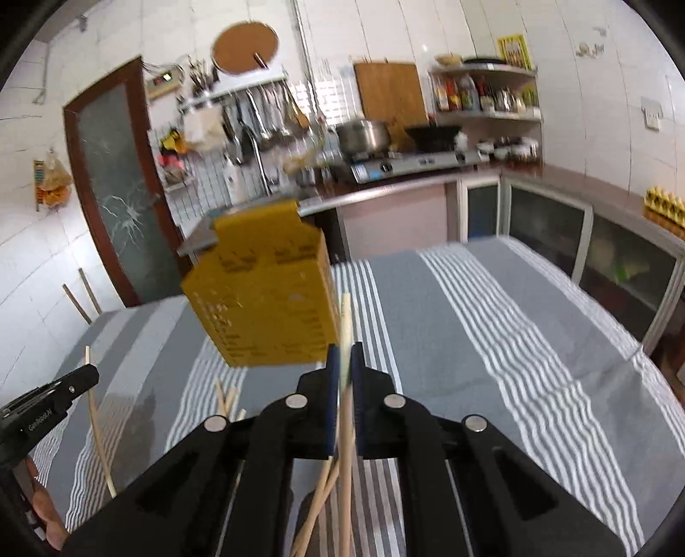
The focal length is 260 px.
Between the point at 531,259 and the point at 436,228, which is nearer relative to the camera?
the point at 531,259

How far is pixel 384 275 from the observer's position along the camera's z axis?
1.363 ft

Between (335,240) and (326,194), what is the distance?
192mm

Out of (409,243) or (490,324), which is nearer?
(490,324)

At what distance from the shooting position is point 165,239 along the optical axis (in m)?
1.295

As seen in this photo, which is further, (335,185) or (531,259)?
(335,185)

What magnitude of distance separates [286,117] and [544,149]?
5.319ft

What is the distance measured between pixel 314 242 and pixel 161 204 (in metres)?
1.407

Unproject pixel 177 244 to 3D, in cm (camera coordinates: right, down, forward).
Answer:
(-98.4, -21.6, 133.3)

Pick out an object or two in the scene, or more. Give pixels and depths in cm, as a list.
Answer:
- pot (363, 136): 103.1 cm
- holder (264, 307): 25.2 cm

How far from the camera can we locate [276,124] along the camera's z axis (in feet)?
3.844

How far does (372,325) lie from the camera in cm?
32.5

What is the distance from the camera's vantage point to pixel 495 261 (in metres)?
0.387

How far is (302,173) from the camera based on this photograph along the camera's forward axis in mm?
1306

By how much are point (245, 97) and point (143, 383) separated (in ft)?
4.399

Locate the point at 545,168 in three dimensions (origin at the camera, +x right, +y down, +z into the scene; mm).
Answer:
(1203, -673, 1118)

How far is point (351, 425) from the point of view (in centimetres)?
10.4

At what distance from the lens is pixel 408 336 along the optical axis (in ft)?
0.974
